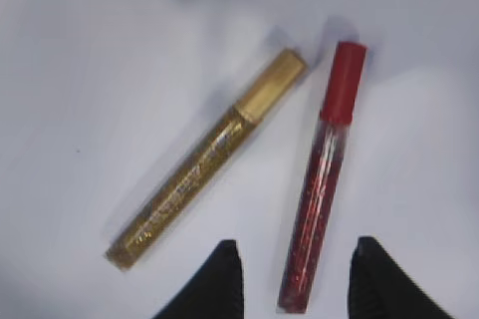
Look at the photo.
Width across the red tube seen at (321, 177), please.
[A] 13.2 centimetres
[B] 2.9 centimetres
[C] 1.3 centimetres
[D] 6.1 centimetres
C
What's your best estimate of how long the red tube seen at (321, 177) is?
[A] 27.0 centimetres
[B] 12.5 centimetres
B
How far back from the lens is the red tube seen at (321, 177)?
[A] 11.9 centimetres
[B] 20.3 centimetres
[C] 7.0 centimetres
B
